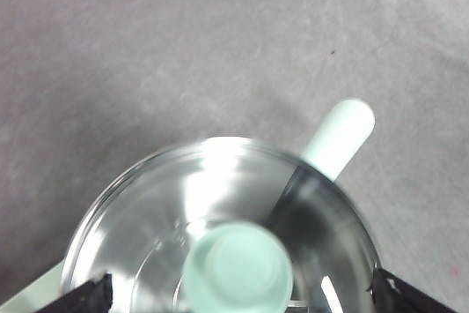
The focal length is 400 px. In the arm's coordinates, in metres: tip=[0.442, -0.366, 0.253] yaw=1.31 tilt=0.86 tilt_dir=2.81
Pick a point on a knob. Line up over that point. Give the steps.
Knob: pixel (238, 279)
Where the gripper would land: (235, 312)
Offset right in the picture ≈ 0.000 m
Offset up in the picture ≈ 0.010 m
Picture right, in the arm's axes = (cos(yaw), sin(yaw)) = (cos(1.31), sin(1.31)) = (0.258, 0.966)
Picture up, in the arm's axes = (-sin(yaw), cos(yaw)) = (-0.966, 0.258)
Move = offset right × picture right + offset up × picture up = 0.000 × (0.258, 0.966) + 0.010 × (-0.966, 0.258) = (-0.010, 0.003) m
New position = tip + move = (0.442, -0.366) + (-0.010, 0.003) = (0.432, -0.363) m
Length of the move = √((-0.010)² + 0.003²) = 0.010 m
Lined up already (within 0.02 m)? 0.010 < 0.02, so yes
